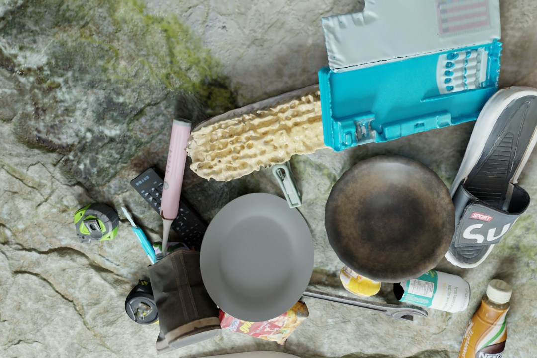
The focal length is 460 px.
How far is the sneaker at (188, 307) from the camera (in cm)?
67.9
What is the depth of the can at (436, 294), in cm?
67.7
